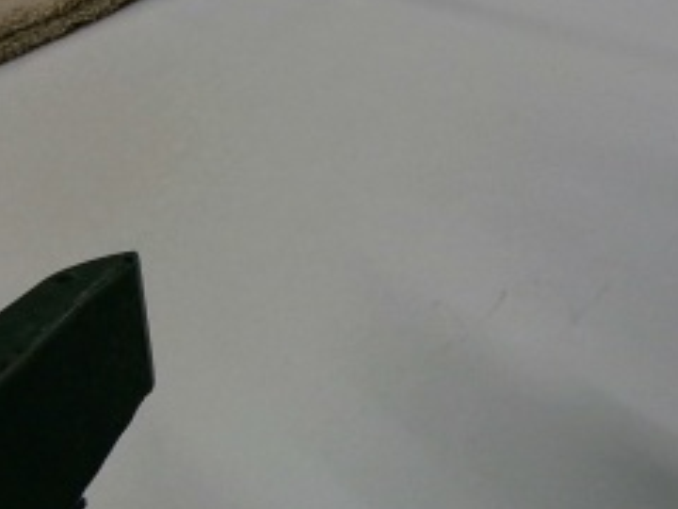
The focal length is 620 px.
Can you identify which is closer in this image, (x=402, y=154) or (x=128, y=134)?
(x=402, y=154)

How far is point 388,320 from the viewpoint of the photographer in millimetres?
161

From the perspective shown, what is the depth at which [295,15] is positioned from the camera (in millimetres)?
266

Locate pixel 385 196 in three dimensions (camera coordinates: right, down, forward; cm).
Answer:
(1.5, -1.8, 18.7)

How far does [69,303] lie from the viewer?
0.251 ft

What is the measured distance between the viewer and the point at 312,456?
145 millimetres

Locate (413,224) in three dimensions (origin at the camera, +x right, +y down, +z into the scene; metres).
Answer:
(0.022, -0.009, 0.178)

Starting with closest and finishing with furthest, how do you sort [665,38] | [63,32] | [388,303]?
[388,303], [665,38], [63,32]

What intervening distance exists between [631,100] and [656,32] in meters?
0.04

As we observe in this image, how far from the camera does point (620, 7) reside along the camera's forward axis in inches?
8.29

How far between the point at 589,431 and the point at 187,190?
14.9cm

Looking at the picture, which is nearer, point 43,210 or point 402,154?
point 402,154

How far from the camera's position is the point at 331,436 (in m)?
0.15

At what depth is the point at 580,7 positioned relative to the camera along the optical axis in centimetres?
21.6

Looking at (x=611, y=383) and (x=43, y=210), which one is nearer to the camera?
(x=611, y=383)

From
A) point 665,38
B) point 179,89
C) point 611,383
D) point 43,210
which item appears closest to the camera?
point 611,383

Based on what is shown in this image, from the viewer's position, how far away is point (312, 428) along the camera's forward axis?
14.9 cm

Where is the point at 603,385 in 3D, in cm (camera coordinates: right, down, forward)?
(5.9, 3.0, 13.4)

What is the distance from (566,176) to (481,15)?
9.1 cm

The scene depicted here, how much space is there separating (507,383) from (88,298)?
0.320ft

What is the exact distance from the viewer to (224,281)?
0.610 feet

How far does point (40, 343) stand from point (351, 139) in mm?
150

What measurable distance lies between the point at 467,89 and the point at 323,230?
0.07 meters
